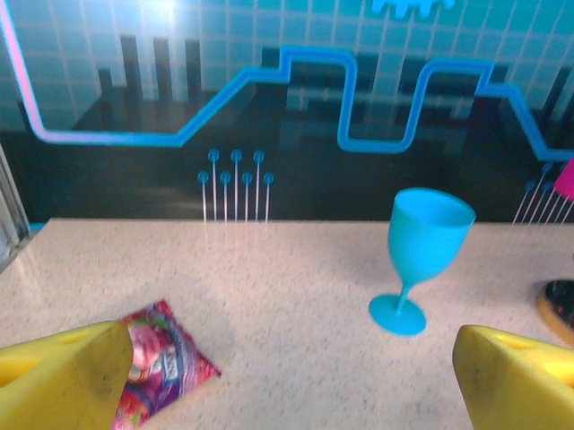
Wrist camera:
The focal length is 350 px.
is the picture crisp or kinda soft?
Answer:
it's a bit soft and grainy, though the main things are still easy to make out.
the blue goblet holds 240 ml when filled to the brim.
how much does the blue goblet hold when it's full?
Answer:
240 ml
Is the target, the crinkled foil snack packet at (157, 372), left or right of where the fingers are?
Answer:
left
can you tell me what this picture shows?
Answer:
a blue goblet and a shiny, colorful packet sit on a pale speckled surface between two yellow gripper fingers, with a dark and teal panel with glowing blue lines behind them.
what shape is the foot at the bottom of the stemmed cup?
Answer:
it's a flat, round disc.
How far are the gripper fingertips from the smooth blue plastic goblet at (421, 255)? [cm] Digits only.
Answer:
31.0
Along the tool's pointing axis, how far past the tip is the crinkled foil snack packet at (157, 372)? [cm] Digits only.
Answer:
16.1
